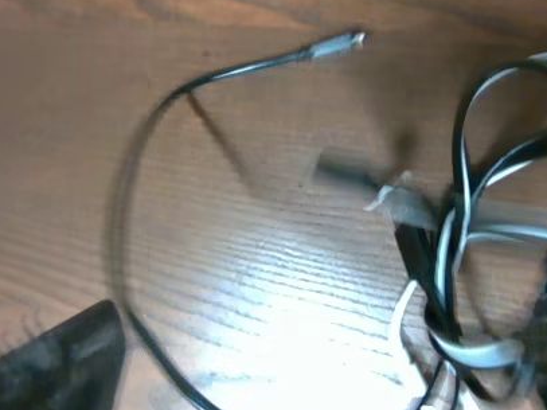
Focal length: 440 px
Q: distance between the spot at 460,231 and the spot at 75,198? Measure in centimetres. 21.9 cm.
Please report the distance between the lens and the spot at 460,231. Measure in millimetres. 201 mm.
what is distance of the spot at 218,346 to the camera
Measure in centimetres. 24.9 cm.
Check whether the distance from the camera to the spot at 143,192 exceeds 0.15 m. Yes.
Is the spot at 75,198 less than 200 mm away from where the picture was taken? No.
